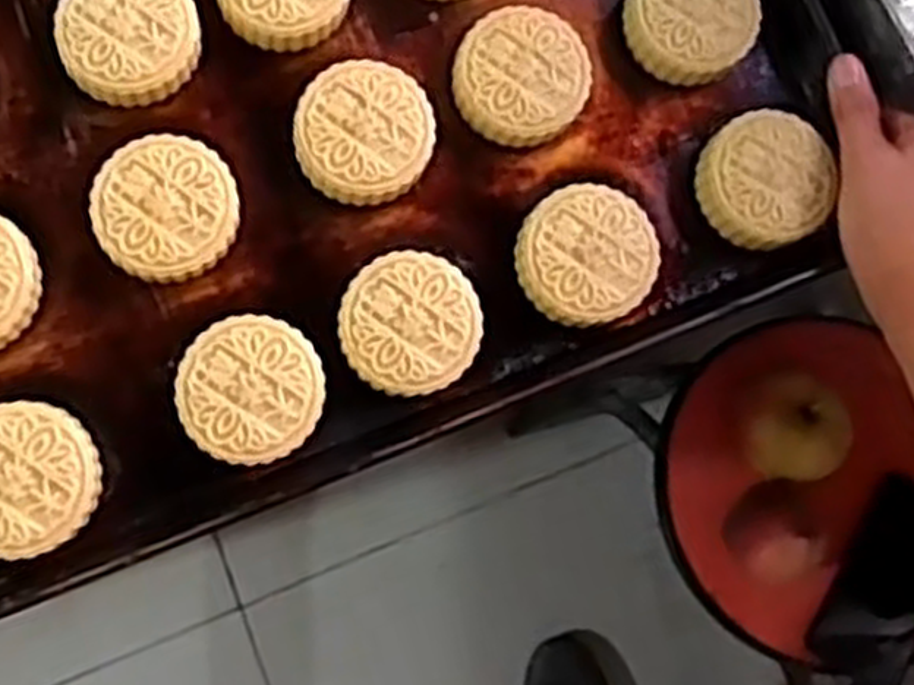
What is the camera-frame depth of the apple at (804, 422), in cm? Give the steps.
Edges: (743, 429), (854, 429)
Actual span across the view ≈ 8.8 cm
Apparent span = 854 − 743 = 111 px
Focal length ≈ 1160 px
Depth = focal length × actual span / apparent span = 1160 × 8.8 / 111 = 92.0 cm
